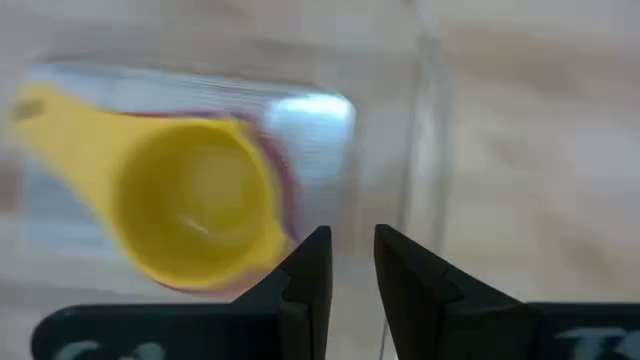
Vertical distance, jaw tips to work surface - 10.0 cm
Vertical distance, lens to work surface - 20.8 cm
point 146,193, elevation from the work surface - 4.0 cm
